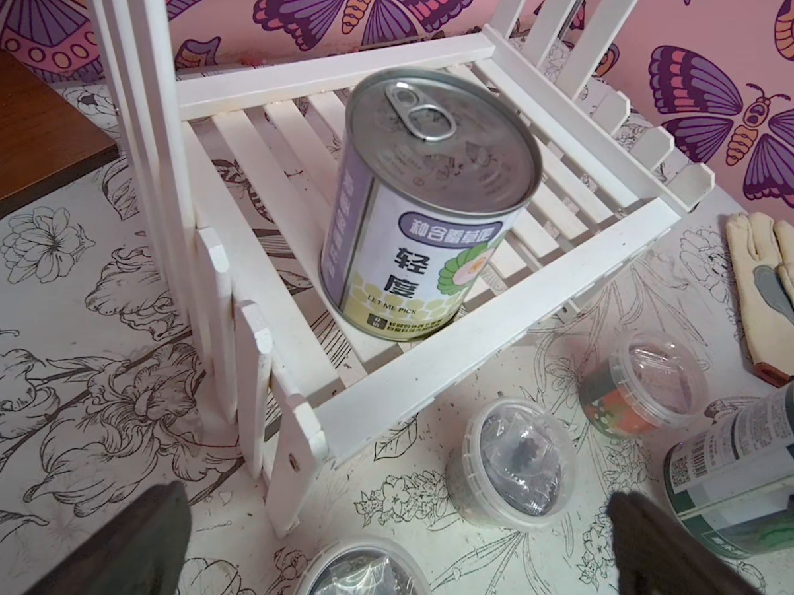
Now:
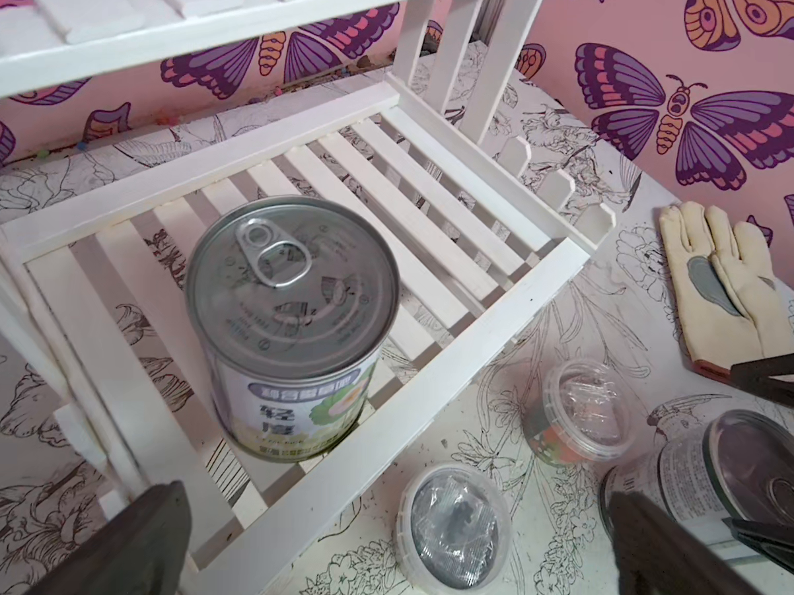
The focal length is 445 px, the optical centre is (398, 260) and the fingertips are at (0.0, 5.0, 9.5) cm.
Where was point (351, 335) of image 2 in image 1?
[497, 191]
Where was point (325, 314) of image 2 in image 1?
[472, 170]
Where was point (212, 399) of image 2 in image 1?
[319, 273]
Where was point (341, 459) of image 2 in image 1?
[442, 343]
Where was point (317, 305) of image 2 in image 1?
[463, 162]
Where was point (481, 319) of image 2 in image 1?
[571, 254]
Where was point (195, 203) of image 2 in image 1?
[302, 108]
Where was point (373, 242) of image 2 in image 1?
[510, 125]
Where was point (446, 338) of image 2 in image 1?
[536, 265]
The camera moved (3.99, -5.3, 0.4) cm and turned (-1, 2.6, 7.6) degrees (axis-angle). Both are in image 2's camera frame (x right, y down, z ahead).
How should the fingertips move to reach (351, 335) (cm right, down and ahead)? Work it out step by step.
Match in image 1: (497, 191)
Lens distortion: small
With the camera's turn undone = (497, 191) rotated by (1, -2.6, -7.6) degrees = (466, 173)
Shift in y = 173 − 335 = -162 px
Pixels from centre = 173 − 260 = -87 px
Depth = (focal length × move down − pixels from centre × move ahead) / shift = (445 × (-5.3) − (-87) × 0.4) / (-162) = (-2358.5 − (-34.8)) / (-162) = -2323.7 / (-162) = 14.3 cm
Right of the camera = (x − centre x) × depth / focal length = (351 − 398) × 14.3 / 445 = -1.5 cm
Down from the camera = (y − centre y) × depth / focal length = (335 − 260) × 14.3 / 445 = 2.4 cm
From the fingertips = (right, down, depth) − fingertips = (-1.5, 2.4, 14.3) − (0.0, 5.0, 9.5) = (-1.5, -2.6, 4.8) cm
Is that point where the fingertips would close? no
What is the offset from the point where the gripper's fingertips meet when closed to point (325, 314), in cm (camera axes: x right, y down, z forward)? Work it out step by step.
Match in image 1: (472, 170)
Lens distortion: small
With the camera's turn undone = (472, 170) rotated by (1, -2.6, -7.6) degrees = (439, 155)
Shift in y = 155 − 314 = -159 px
Pixels from centre = 155 − 260 = -105 px
Depth = (focal length × move down − pixels from centre × move ahead) / shift = (445 × (-5.3) − (-105) × 0.4) / (-159) = (-2358.5 − (-42)) / (-159) = -2316.5 / (-159) = 14.6 cm
Right of the camera = (x − centre x) × depth / focal length = (325 − 398) × 14.6 / 445 = -2.4 cm
Down from the camera = (y − centre y) × depth / focal length = (314 − 260) × 14.6 / 445 = 1.8 cm
From the fingertips = (right, down, depth) − fingertips = (-2.4, 1.8, 14.6) − (0.0, 5.0, 9.5) = (-2.4, -3.2, 5.1) cm
Is that point where the fingertips would close? no
